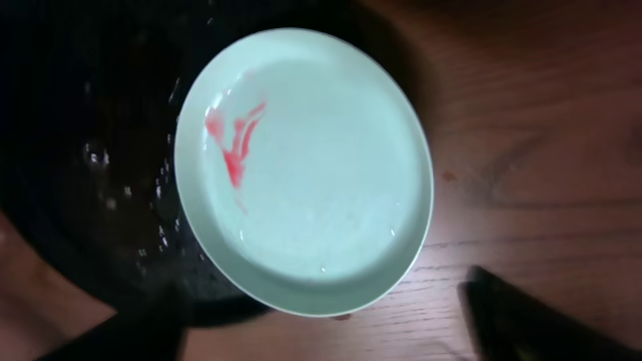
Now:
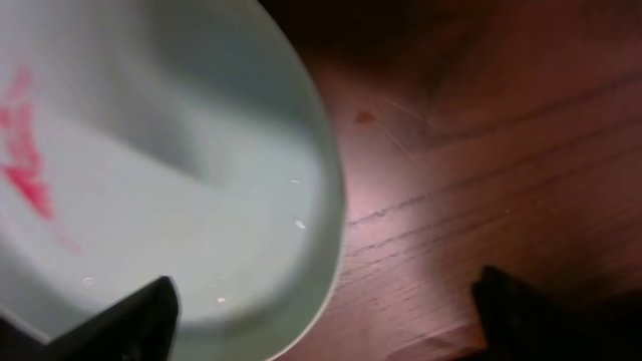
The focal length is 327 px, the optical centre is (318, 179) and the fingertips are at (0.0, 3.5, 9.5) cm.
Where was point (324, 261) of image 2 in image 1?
[402, 258]
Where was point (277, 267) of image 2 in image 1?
[367, 256]
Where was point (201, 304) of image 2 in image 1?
[309, 268]
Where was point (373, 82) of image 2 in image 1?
[461, 156]
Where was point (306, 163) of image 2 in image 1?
[407, 196]
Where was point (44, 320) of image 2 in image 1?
[212, 251]
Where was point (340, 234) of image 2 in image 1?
[419, 244]
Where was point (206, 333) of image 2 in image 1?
[306, 288]
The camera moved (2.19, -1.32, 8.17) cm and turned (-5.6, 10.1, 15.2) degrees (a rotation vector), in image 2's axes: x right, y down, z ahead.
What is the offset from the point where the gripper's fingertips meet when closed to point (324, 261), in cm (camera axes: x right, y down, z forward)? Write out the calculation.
In image 1: (402, 258)
Lens distortion: small
With the camera's turn undone = (402, 258) rotated by (5.6, -10.1, -15.2) degrees = (355, 207)
Parallax in y = 207 - 261 = -54 px
Pixels from centre = 207 - 179 = 28 px
Depth = (focal length * move down - pixels from centre * move ahead) / parallax = (327 * (-1.32) - 28 * 8.17) / (-54) = (-431.64 - 228.76) / (-54) = -660.4 / (-54) = 12.2 cm
Right of the camera = (x - centre x) * depth / focal length = (324 - 318) * 12.2 / 327 = 0.2 cm
Down from the camera = (y - centre y) * depth / focal length = (261 - 179) * 12.2 / 327 = 3.1 cm
Offset = (right, down, depth) - fingertips = (0.2, 3.1, 12.2) - (0.0, 3.5, 9.5) = (0.2, -0.4, 2.7) cm
Would the fingertips close on that exact spot? no
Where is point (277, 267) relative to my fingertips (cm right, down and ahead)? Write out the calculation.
In image 1: (367, 256)
Lens distortion: small
With the camera's turn undone = (367, 256) rotated by (5.6, -10.1, -15.2) degrees = (323, 215)
Parallax in y = 215 - 267 = -52 px
Pixels from centre = 215 - 179 = 36 px
Depth = (focal length * move down - pixels from centre * move ahead) / parallax = (327 * (-1.32) - 36 * 8.17) / (-52) = (-431.64 - 294.12) / (-52) = -725.76 / (-52) = 14.0 cm
Right of the camera = (x - centre x) * depth / focal length = (277 - 318) * 14.0 / 327 = -1.8 cm
Down from the camera = (y - centre y) * depth / focal length = (267 - 179) * 14.0 / 327 = 3.8 cm
Offset = (right, down, depth) - fingertips = (-1.8, 3.8, 14.0) - (0.0, 3.5, 9.5) = (-1.8, 0.3, 4.5) cm
Would the fingertips close on that exact spot? no
